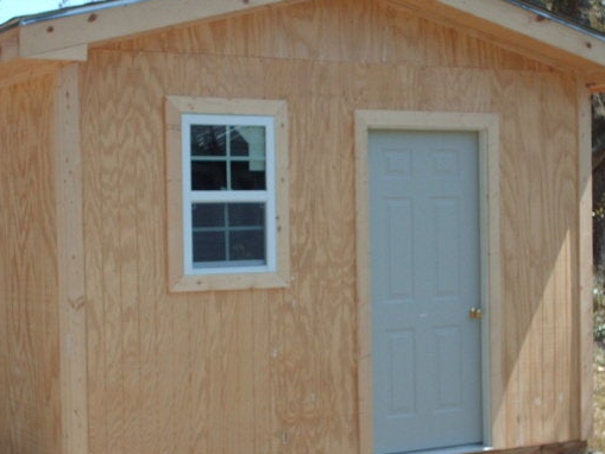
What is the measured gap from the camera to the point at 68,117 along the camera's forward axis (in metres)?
6.47

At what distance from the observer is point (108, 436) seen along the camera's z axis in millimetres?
6606

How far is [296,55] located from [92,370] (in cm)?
235

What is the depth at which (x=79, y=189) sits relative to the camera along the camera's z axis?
21.3ft

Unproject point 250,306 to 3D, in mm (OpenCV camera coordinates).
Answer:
(-323, 488, 7081)

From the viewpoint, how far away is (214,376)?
22.9 feet

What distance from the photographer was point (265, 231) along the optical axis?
23.4 ft

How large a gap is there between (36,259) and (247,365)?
4.73 feet

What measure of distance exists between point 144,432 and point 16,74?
2.26 meters

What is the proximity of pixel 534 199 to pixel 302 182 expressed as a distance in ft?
6.06

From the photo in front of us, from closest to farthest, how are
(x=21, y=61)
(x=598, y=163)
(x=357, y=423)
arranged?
1. (x=21, y=61)
2. (x=357, y=423)
3. (x=598, y=163)

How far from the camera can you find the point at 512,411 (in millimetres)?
8066

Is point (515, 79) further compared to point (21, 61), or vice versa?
point (515, 79)

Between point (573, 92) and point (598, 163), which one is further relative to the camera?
point (598, 163)

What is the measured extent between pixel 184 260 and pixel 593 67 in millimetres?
3316

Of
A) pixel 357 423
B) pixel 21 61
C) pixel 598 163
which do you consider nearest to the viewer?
pixel 21 61

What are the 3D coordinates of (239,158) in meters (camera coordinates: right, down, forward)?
(-0.39, -0.42, 7.07)

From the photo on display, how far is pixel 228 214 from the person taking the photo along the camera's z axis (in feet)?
23.1

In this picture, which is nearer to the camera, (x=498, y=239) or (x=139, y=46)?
(x=139, y=46)

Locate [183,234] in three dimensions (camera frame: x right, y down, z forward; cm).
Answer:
(-71, 5, 682)

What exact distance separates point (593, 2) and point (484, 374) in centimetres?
830

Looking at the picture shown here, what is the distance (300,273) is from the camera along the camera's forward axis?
285 inches

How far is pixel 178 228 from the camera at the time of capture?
22.3 ft
